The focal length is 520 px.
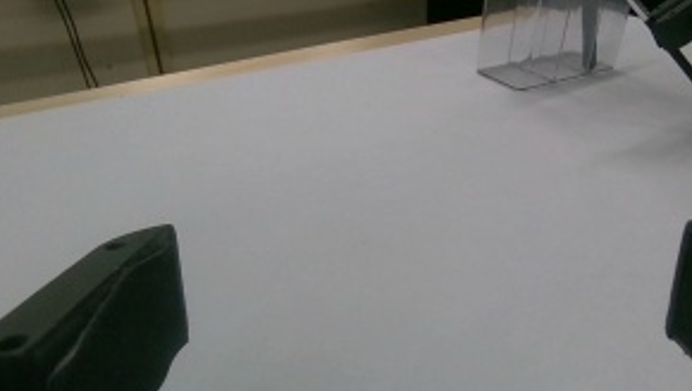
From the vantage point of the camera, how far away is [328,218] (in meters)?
0.286

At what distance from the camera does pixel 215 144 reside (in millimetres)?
358

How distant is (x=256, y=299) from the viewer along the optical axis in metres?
0.236

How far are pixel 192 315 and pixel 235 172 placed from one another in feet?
0.391

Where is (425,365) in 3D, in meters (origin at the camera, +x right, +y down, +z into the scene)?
(0.032, 0.068, 0.203)

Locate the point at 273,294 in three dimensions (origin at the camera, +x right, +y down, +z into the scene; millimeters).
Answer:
(-33, 45, 238)

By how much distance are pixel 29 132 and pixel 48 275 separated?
168 millimetres

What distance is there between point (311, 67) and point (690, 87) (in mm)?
336

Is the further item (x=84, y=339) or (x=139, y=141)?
(x=139, y=141)

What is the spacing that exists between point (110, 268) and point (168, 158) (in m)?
0.282

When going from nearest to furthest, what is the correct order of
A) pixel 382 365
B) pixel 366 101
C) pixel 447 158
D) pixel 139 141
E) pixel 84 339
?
pixel 84 339 < pixel 382 365 < pixel 447 158 < pixel 139 141 < pixel 366 101

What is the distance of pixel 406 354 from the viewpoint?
8.20 inches

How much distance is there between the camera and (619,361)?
20.1cm

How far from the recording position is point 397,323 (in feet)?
0.729

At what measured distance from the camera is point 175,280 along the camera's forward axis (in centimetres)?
8.6

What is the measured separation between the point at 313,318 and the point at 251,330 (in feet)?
0.087

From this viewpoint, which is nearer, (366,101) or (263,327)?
(263,327)

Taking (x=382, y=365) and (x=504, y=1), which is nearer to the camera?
(x=382, y=365)

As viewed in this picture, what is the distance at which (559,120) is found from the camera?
385 mm

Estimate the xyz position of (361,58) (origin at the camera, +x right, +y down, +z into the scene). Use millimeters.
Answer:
(15, -131, 498)

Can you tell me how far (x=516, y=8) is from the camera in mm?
413

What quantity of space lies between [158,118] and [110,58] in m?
1.162

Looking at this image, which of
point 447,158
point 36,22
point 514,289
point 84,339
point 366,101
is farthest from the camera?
point 36,22
